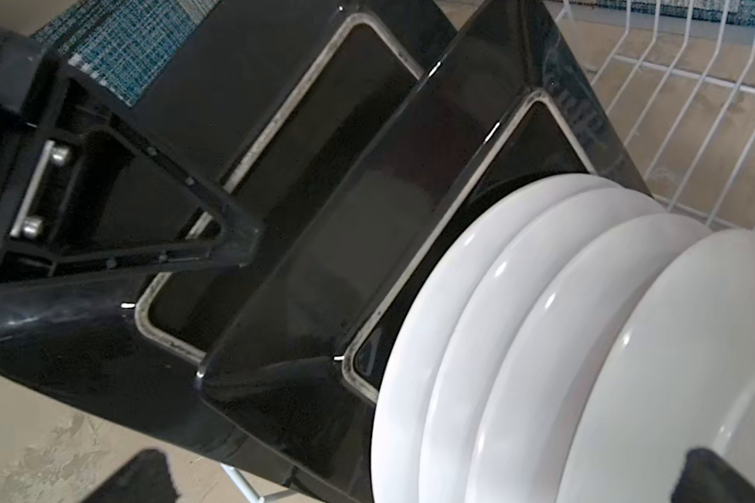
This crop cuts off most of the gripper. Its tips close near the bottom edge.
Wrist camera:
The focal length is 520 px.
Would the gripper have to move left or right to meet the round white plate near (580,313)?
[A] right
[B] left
A
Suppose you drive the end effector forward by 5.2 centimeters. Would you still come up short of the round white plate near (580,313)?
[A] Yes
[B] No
A
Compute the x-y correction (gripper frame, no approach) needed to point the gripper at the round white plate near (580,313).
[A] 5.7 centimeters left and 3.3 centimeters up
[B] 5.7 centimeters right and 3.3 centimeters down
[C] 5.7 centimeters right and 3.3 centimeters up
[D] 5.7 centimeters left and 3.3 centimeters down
B
